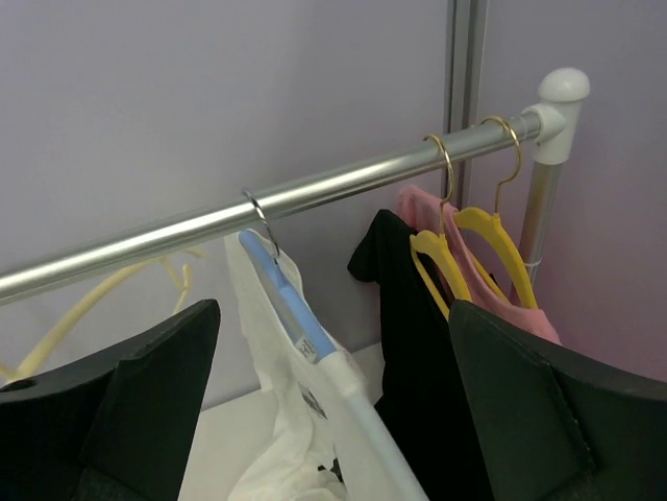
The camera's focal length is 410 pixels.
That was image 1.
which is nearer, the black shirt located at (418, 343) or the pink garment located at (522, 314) pink garment
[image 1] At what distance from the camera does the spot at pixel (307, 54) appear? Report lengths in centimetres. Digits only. 42.6
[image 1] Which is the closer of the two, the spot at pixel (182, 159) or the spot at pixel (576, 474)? spot at pixel (576, 474)
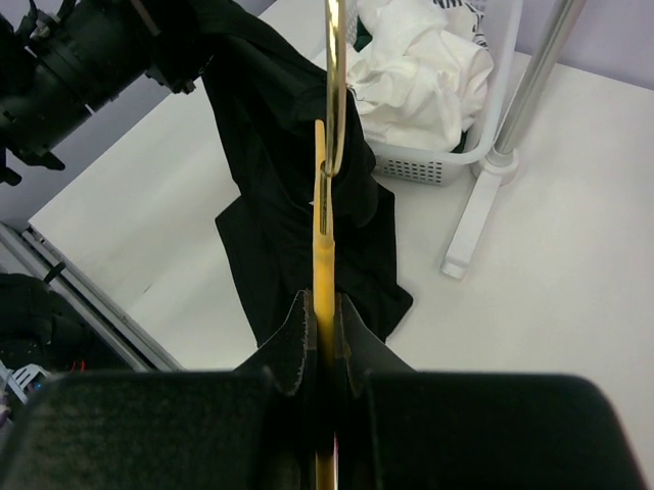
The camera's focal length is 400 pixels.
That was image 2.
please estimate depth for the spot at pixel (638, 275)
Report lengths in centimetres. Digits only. 46.3
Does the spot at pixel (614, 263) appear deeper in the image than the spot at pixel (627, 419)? yep
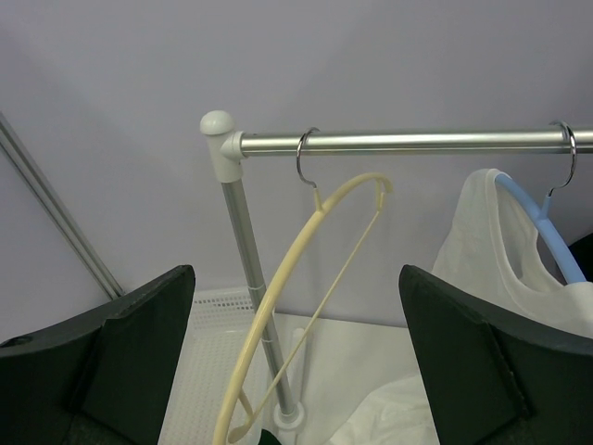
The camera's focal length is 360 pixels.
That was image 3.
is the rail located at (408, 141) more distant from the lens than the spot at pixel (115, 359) yep
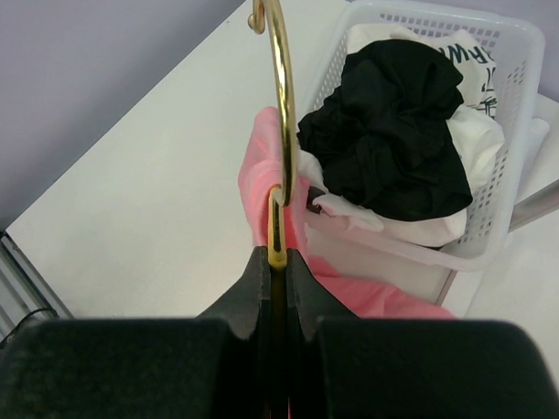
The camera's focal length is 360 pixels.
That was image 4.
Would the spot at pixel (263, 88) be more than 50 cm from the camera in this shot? yep
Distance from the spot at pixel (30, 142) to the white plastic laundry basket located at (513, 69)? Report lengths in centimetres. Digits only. 73.1
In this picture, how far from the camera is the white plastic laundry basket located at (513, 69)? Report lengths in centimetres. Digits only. 45.3
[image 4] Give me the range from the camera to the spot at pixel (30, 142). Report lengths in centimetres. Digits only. 59.2
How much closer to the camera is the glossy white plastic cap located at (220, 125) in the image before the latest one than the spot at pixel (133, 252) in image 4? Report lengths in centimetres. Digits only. 24.3
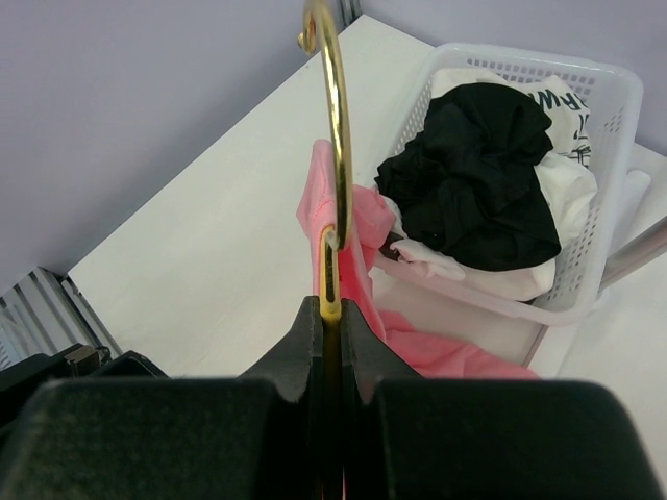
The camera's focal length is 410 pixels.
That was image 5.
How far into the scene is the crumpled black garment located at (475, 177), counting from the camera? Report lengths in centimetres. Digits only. 38.3
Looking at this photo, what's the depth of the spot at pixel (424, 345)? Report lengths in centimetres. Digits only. 48.7
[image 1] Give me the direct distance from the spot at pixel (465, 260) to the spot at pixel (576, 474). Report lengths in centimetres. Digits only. 32.2
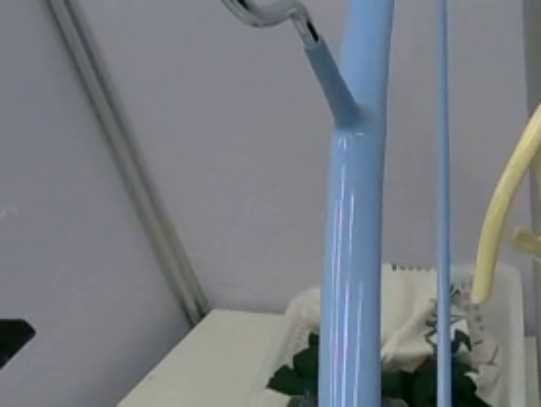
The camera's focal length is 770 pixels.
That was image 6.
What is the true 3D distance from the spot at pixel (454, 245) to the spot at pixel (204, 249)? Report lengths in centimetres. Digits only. 38.5
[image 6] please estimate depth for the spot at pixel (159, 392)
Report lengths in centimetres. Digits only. 98.9
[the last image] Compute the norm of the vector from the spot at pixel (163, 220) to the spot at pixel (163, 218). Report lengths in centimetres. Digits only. 0.3
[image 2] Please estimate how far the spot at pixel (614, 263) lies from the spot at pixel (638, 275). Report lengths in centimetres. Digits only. 2.6
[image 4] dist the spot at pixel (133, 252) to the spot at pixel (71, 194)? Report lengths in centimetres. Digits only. 16.5
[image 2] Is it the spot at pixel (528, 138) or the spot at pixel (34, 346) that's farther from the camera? spot at pixel (528, 138)
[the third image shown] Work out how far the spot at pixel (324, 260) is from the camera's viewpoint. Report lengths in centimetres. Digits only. 71.3
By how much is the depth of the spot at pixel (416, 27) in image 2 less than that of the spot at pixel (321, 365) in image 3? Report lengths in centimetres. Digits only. 22.7
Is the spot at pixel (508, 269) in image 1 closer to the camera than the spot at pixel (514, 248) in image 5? yep
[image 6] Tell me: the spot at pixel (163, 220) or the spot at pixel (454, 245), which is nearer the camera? spot at pixel (454, 245)
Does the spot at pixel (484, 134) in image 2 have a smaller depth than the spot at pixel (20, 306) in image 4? yep
